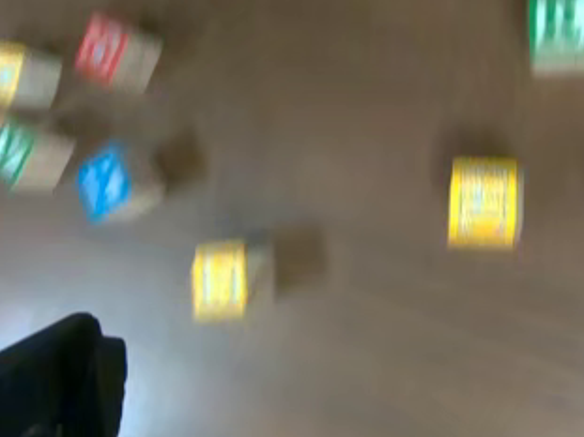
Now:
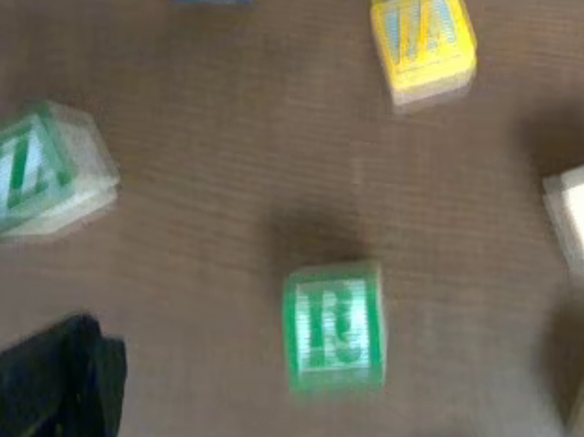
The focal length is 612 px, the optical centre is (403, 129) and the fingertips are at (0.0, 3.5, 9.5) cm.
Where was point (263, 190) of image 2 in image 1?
out of view
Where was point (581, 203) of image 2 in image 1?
out of view
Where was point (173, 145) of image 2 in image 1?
out of view
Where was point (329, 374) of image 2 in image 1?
[556, 47]
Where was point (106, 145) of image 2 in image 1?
out of view
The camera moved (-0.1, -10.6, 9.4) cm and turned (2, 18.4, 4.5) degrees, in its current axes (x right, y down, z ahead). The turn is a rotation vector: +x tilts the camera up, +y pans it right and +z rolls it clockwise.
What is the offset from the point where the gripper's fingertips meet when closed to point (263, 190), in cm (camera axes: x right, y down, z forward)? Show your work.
Same point in image 1: out of view, so can't triangulate
Depth: about 22.9 cm
Right of the camera = (x - centre x) * depth / focal length = (263 - 403) * 22.9 / 612 = -5.2 cm
Down from the camera = (y - centre y) * depth / focal length = (190 - 129) * 22.9 / 612 = 2.3 cm
From the fingertips = (right, down, depth) - fingertips = (-5.2, 2.3, 22.9) - (0.0, 3.5, 9.5) = (-5.2, -1.2, 13.4) cm
Is that point where the fingertips would close? no
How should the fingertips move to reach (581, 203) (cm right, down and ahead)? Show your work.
Same point in image 1: out of view, so can't triangulate
Depth: about 19.6 cm
Right of the camera = (x - centre x) * depth / focal length = (581 - 403) * 19.6 / 612 = 5.7 cm
Down from the camera = (y - centre y) * depth / focal length = (203 - 129) * 19.6 / 612 = 2.4 cm
From the fingertips = (right, down, depth) - fingertips = (5.7, 2.4, 19.6) - (0.0, 3.5, 9.5) = (5.7, -1.1, 10.1) cm
Is that point where the fingertips would close? no
